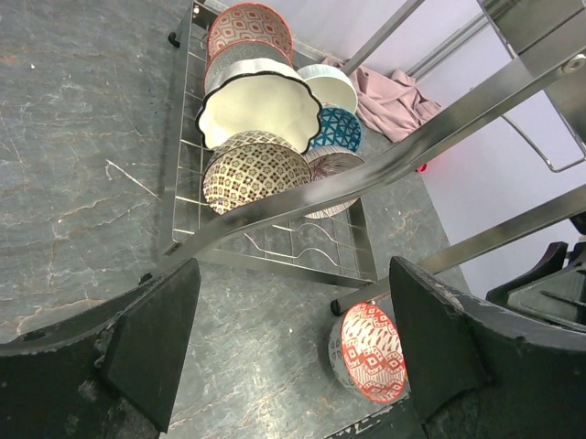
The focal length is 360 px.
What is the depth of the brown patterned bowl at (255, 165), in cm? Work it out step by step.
True span ≈ 10.1 cm
Opposite edges: (202, 183), (294, 150)
Apparent span = √((294 − 202)² + (183 − 150)²) = 98 px
Distance from the camera = focal length × true span / apparent span = 360 × 10.1 / 98 = 37.1 cm
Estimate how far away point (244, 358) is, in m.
0.381
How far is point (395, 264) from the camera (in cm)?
13.8
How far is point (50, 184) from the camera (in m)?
0.332
